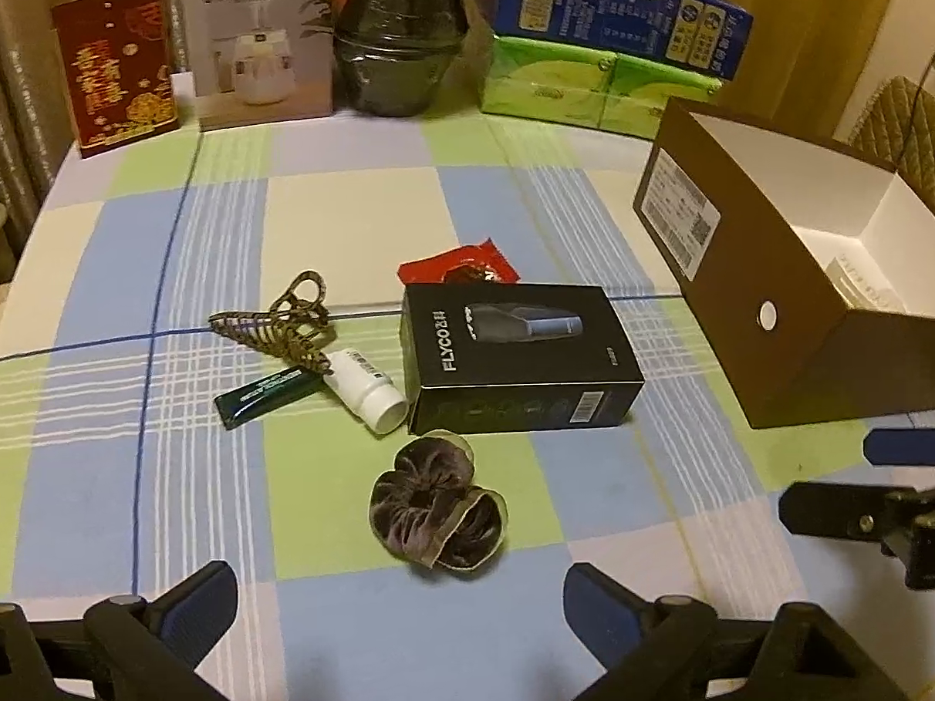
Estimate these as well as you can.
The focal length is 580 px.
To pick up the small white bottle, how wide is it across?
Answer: 2.6 centimetres
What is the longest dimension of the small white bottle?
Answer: 5.7 centimetres
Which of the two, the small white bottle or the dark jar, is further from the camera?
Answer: the dark jar
